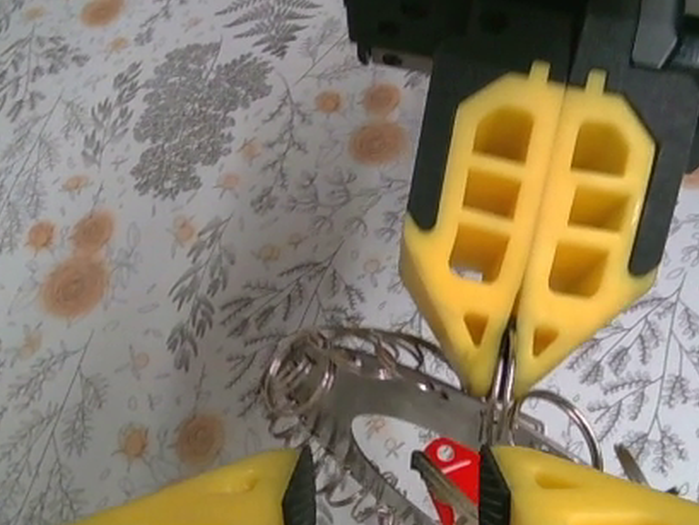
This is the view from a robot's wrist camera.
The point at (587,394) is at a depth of 0.345 m.
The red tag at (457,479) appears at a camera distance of 0.146 m.
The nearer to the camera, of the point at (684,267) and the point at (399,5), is the point at (399,5).
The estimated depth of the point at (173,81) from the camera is 0.525 m.
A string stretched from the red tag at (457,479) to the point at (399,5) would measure 0.106 m.
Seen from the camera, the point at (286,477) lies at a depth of 0.082 m.
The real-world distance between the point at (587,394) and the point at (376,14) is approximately 0.258 m.
